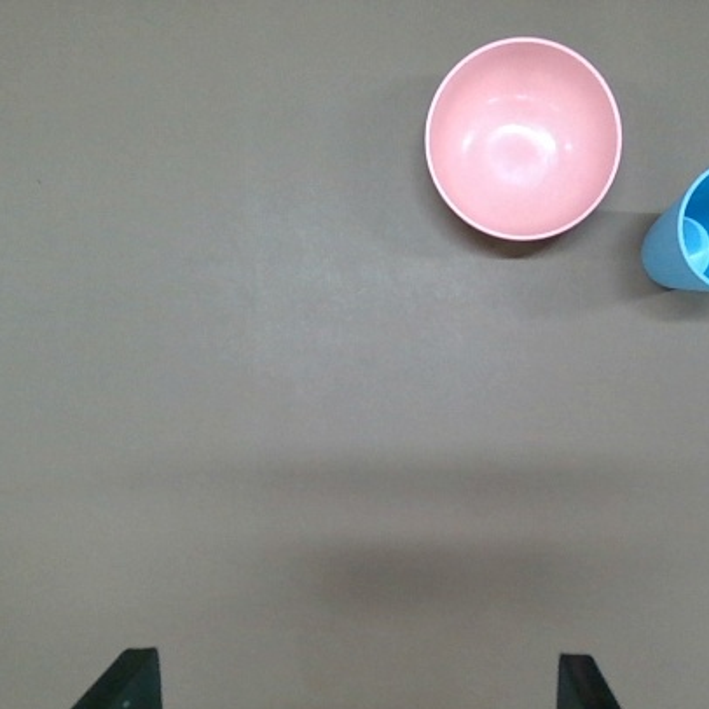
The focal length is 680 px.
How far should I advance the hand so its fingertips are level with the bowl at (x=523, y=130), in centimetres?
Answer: 36.1
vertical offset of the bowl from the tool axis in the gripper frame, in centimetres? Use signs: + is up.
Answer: 23.5
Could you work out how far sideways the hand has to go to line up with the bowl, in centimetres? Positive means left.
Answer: -9.8
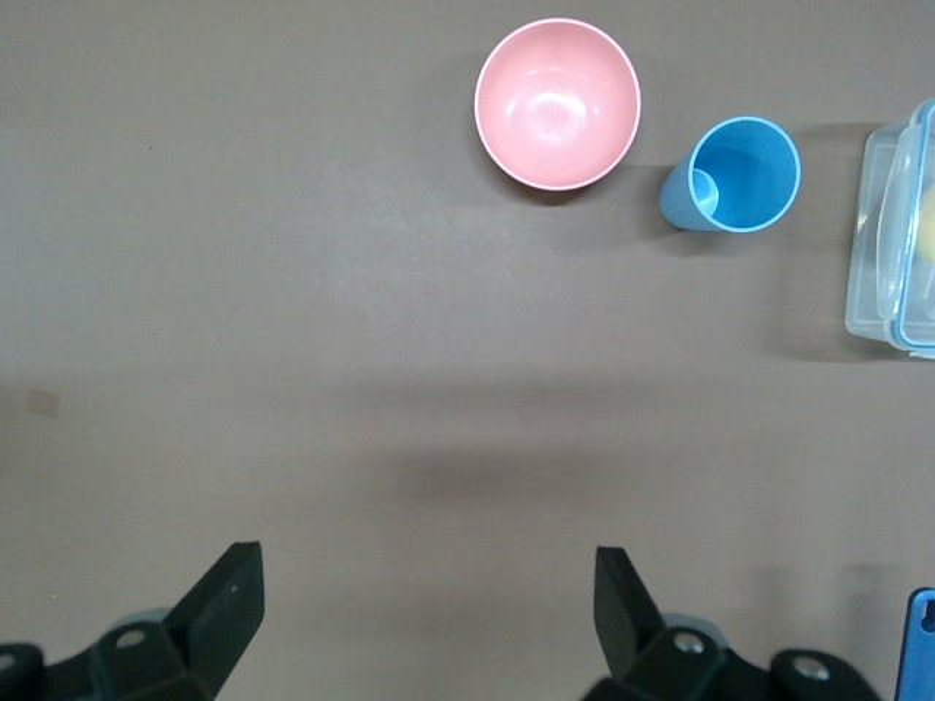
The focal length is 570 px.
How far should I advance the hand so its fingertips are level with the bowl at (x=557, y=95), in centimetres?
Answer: 35.7
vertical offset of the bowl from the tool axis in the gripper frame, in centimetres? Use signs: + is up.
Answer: 24.5
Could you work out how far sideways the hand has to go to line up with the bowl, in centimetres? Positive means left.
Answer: -8.9
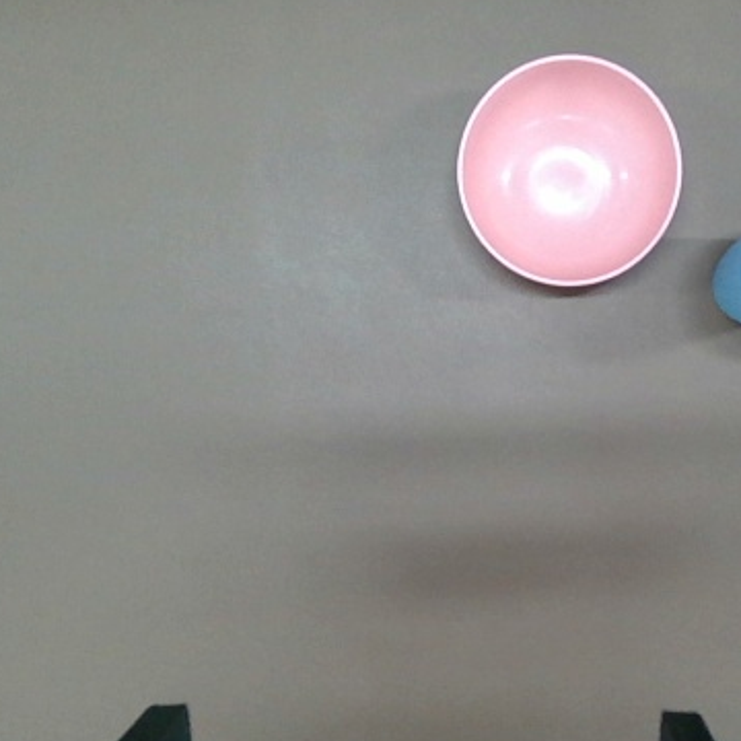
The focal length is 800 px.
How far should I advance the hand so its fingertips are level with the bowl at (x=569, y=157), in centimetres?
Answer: 37.4
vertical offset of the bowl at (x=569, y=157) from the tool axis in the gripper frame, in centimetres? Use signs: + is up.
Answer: 19.8
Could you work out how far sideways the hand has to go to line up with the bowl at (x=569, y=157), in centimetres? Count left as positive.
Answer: -6.9
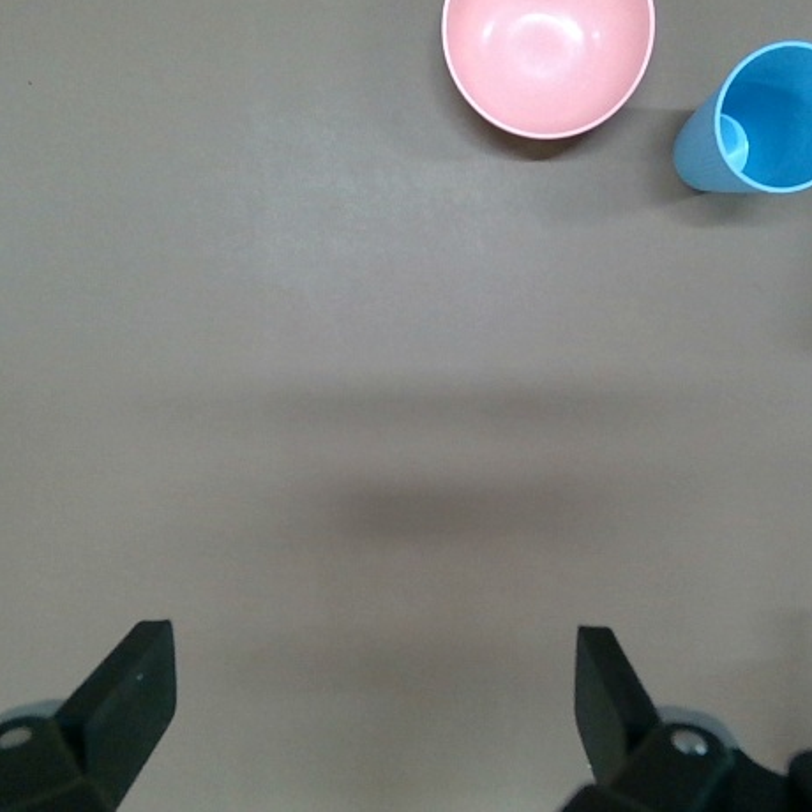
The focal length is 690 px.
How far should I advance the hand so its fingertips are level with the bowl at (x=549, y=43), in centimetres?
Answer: 33.6
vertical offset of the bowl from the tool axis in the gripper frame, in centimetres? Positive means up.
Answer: 26.3
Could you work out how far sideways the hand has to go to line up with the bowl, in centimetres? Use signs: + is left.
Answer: -9.9
